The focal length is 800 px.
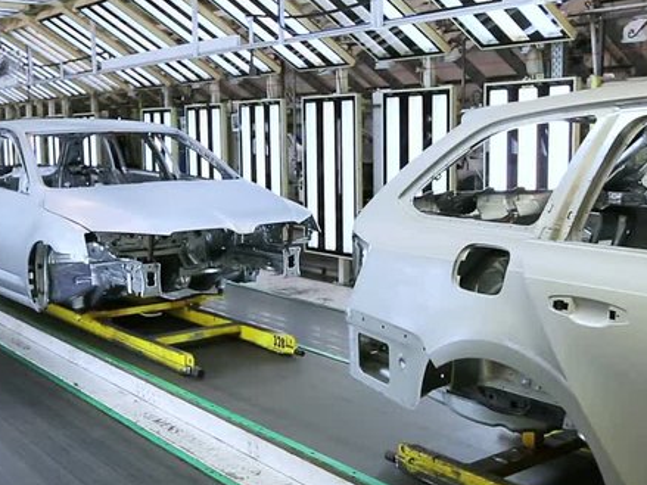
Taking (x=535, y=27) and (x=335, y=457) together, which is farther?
(x=535, y=27)

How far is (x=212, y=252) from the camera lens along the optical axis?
5521 millimetres

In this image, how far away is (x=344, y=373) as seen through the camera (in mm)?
4808

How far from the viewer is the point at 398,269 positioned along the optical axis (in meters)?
2.82

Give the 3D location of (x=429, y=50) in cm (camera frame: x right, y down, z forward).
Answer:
(91, -165, 689)

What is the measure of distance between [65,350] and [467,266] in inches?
128

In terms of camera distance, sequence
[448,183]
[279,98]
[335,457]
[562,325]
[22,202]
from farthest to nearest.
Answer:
1. [279,98]
2. [448,183]
3. [22,202]
4. [335,457]
5. [562,325]

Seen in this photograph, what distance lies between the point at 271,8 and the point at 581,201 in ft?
19.2

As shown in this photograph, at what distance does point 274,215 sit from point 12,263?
1929 mm

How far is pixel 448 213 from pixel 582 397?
128 centimetres

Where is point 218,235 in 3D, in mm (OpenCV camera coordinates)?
(-723, -51, 5483)

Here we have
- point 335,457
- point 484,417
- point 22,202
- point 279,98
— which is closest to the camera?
point 484,417

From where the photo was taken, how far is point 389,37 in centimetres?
702

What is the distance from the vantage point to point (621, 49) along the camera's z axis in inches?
242

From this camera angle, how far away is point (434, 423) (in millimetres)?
3970

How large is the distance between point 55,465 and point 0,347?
7.39 ft

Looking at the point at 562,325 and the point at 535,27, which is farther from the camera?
the point at 535,27

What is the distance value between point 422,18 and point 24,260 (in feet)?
9.97

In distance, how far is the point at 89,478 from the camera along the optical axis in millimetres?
3425

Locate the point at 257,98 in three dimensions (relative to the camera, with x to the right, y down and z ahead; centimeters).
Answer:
(-82, -177, 977)

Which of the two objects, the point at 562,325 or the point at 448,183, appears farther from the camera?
the point at 448,183

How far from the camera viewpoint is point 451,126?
22.6 ft

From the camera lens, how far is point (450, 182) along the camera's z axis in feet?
22.3
